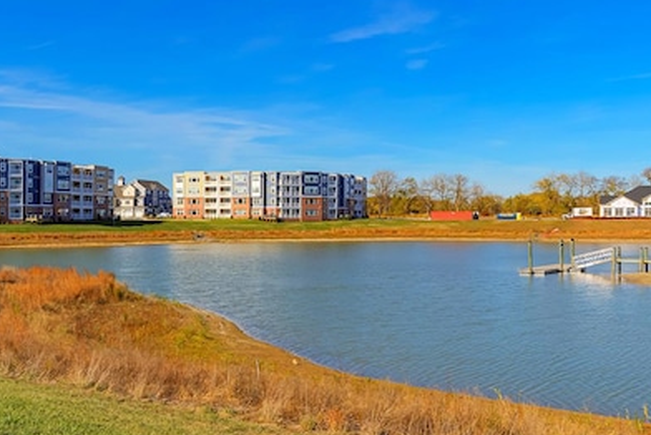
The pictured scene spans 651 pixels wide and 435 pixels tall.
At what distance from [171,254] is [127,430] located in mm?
60935

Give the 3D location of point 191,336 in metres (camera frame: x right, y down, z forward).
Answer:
(-4.35, 3.84, 23.12)

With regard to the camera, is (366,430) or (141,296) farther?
(141,296)

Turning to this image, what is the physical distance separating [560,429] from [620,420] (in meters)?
2.85

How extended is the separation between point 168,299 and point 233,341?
11.0 m

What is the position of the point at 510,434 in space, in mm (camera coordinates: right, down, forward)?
(2882, 3374, 11306)

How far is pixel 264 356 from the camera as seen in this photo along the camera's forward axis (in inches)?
831

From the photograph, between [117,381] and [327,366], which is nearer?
[117,381]

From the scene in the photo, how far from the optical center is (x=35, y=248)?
250 ft

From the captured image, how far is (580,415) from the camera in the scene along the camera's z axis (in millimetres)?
14638

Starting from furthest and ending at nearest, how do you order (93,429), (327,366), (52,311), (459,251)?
1. (459,251)
2. (52,311)
3. (327,366)
4. (93,429)

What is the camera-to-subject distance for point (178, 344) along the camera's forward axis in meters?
21.8

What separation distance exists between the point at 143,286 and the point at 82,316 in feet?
55.8

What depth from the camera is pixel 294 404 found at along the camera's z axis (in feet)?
40.9

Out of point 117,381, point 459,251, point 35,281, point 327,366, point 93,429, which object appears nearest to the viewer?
point 93,429

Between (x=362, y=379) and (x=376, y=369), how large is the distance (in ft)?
8.36

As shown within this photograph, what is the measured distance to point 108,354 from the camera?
14.9 m

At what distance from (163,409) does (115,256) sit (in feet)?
188

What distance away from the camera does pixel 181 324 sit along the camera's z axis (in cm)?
2536

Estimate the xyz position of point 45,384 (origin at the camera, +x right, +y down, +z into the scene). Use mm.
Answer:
(-4982, 2963, 12675)

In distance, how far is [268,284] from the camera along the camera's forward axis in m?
43.1

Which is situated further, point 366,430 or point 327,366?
point 327,366

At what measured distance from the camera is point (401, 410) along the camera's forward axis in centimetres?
1195
